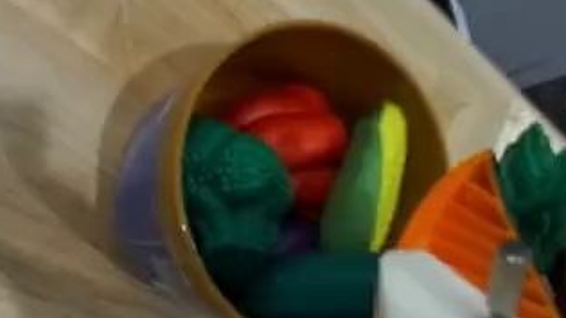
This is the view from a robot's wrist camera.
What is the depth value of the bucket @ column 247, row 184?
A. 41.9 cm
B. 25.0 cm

B

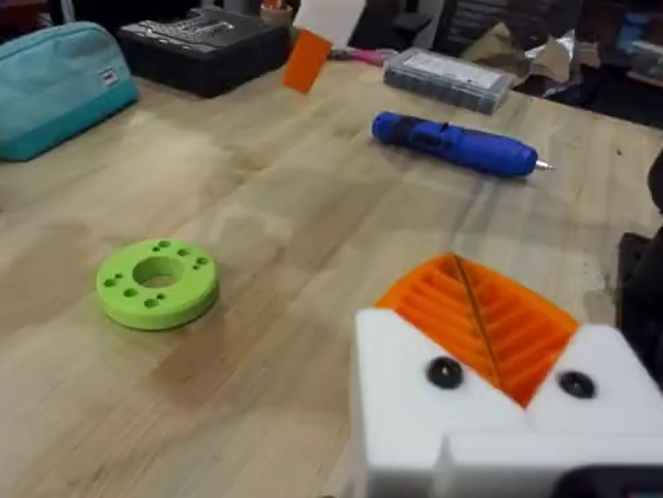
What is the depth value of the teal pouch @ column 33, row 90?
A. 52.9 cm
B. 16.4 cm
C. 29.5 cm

A

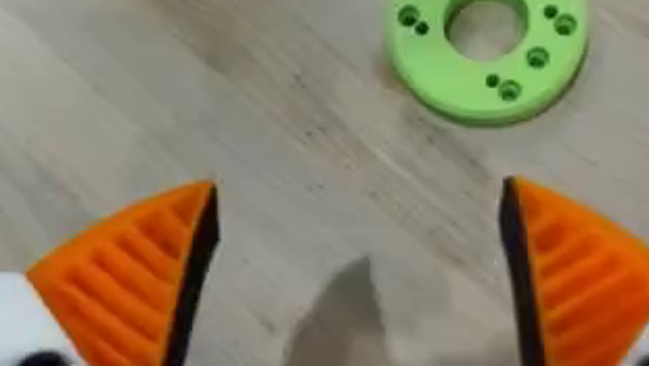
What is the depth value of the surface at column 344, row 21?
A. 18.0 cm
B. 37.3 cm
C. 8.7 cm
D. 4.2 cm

B

